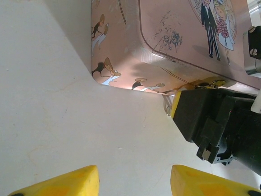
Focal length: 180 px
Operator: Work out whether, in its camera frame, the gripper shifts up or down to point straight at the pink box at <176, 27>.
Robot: up
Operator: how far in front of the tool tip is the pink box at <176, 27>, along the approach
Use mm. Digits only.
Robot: 95
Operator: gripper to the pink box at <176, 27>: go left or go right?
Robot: right
